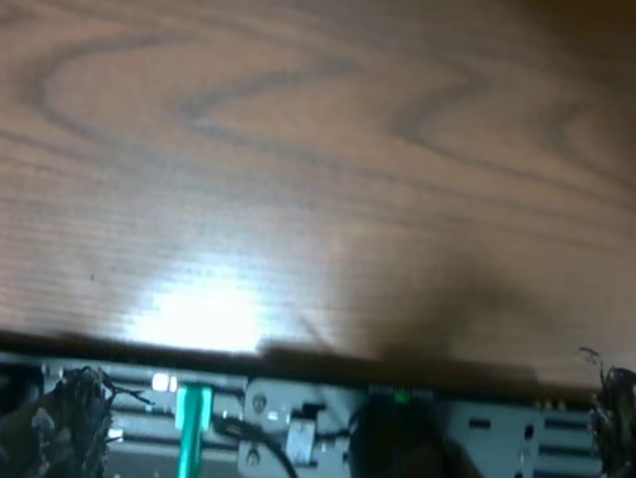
(1) Depth reading at the point at (47, 322) (m)? Answer in a sentence.
Solution: The distance between the lens and the point at (47, 322) is 0.330 metres.
(2) Checking: how far is the point at (15, 73) from the point at (263, 363) (m)? Answer in a sentence.
Solution: A string stretched from the point at (15, 73) to the point at (263, 363) would measure 0.240 metres.
(3) The point at (621, 32) is how far from the camera (m)? Answer in a sentence.
Solution: The picture puts the point at (621, 32) at a depth of 0.309 metres.
